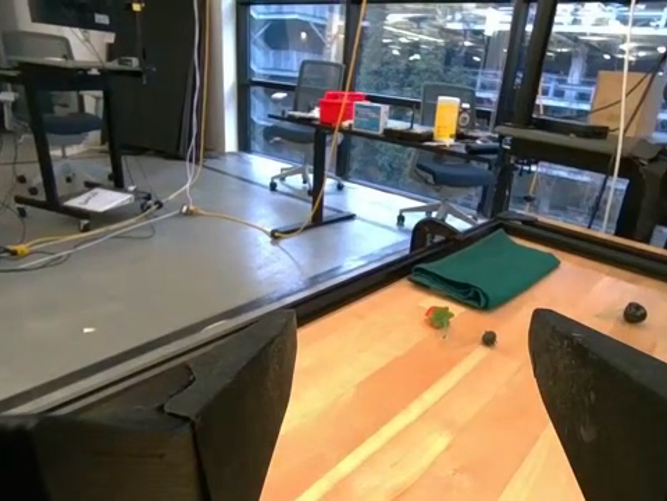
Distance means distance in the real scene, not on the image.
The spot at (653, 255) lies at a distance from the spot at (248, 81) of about 4.41 meters.
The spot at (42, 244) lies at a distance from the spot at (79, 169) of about 1.30 meters.
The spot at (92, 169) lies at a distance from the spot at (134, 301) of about 2.12 meters.
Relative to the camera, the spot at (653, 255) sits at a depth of 0.68 meters.
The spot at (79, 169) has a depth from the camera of 3.76 meters.
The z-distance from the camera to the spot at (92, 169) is 3.80 meters.
